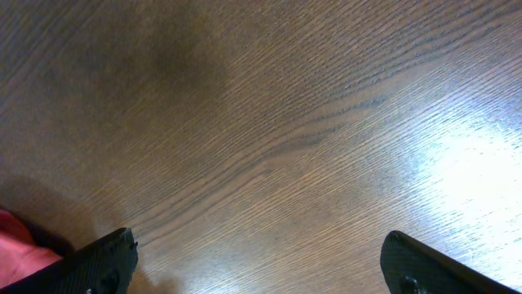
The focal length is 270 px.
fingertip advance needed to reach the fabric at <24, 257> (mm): 113
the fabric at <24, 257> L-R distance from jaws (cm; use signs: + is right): -22.7
